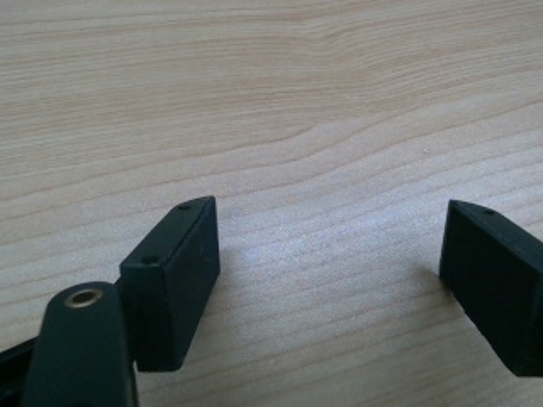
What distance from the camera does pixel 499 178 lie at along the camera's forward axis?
12.2cm

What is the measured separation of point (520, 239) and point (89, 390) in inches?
3.01

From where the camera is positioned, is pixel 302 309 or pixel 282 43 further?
pixel 282 43

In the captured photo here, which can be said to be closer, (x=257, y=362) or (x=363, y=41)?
(x=257, y=362)

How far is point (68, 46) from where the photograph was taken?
16.0 centimetres

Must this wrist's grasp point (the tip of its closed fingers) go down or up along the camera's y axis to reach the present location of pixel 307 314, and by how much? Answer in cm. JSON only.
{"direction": "down", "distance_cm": 2.3}

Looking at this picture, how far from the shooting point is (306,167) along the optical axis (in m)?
0.13

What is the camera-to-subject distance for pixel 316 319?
0.333 ft

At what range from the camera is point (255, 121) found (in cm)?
13.7

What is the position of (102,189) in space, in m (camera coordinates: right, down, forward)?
(-0.055, -0.005, 0.125)

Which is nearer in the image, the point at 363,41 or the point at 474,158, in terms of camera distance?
the point at 474,158

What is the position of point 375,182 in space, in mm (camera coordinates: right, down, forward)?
(35, -7, 123)

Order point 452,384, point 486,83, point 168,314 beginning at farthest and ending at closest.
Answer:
point 486,83, point 452,384, point 168,314

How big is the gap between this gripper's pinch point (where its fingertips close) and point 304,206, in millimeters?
11

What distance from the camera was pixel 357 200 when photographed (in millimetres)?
119

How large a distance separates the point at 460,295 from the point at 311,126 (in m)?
0.08

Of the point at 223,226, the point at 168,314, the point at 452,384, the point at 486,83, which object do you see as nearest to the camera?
the point at 168,314

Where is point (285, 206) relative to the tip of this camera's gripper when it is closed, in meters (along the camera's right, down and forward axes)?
(-0.012, -0.007, 0.007)

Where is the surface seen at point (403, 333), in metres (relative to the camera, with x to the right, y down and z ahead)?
(0.036, 0.036, 0.099)

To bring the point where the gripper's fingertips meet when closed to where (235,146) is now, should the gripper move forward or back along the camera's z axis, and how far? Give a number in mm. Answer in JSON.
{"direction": "forward", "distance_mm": 19}

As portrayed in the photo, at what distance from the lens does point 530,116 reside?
0.442 feet

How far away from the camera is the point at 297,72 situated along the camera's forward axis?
14.9cm

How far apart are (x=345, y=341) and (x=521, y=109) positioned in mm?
114

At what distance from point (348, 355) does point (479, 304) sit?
0.04m

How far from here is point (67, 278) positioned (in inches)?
4.34

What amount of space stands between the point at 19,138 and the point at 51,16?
0.07m

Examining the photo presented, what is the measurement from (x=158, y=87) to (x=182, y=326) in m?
0.11
